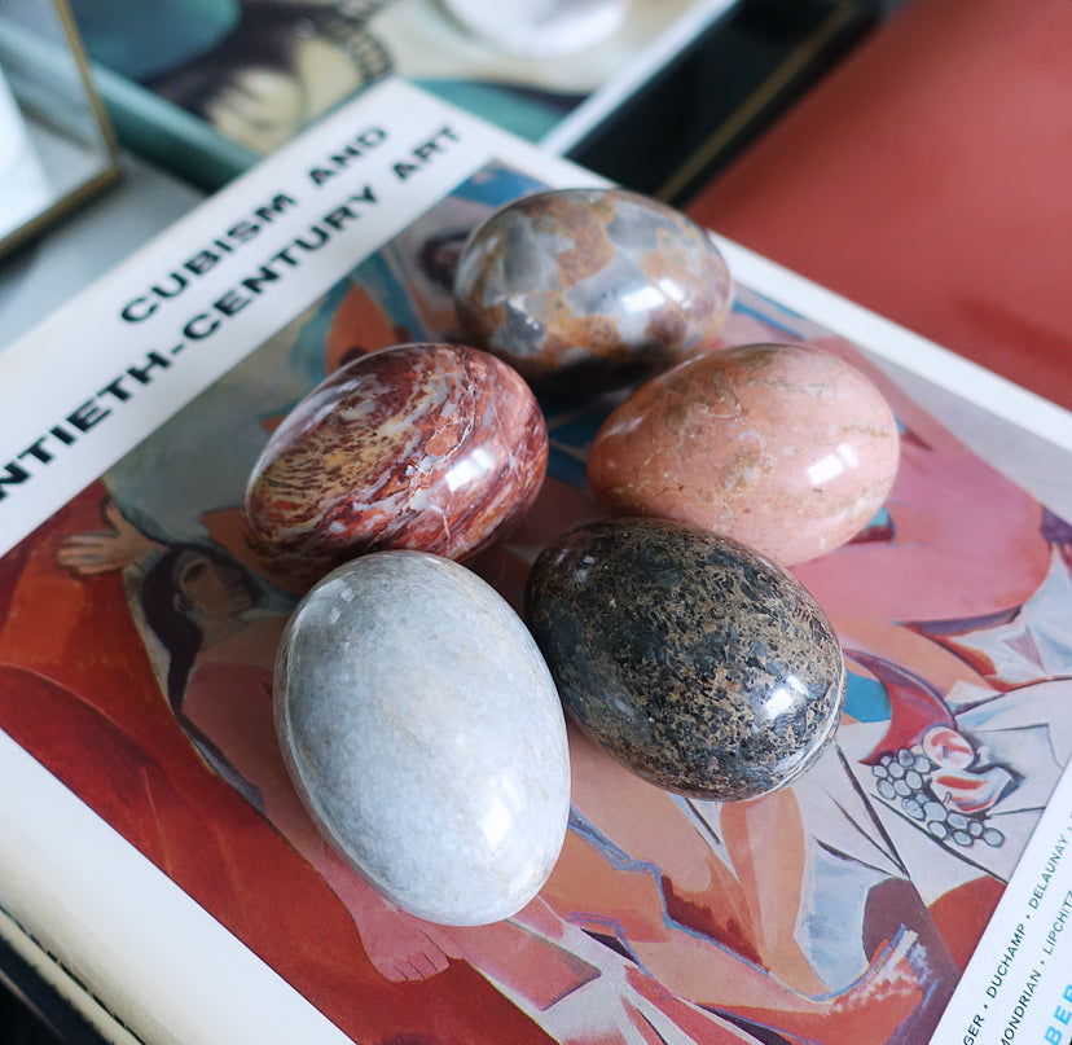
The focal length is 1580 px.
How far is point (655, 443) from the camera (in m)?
0.330
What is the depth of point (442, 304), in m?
0.398
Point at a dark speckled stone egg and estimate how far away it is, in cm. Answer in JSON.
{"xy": [686, 655], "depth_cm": 29.8}
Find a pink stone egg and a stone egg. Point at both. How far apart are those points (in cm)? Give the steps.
Pink stone egg: at (754, 448), depth ≈ 32.3 cm
Stone egg: at (425, 736), depth ≈ 28.6 cm
Difference across the image ≈ 8.4 cm
Depth difference = 32.3 - 28.6 = 3.7 cm
Total distance = √(difference across the image² + depth difference²) = √(8.4² + 3.7²) = 9.2 cm
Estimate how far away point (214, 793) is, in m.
0.322
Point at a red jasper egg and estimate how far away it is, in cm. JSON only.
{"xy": [398, 461], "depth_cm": 31.3}
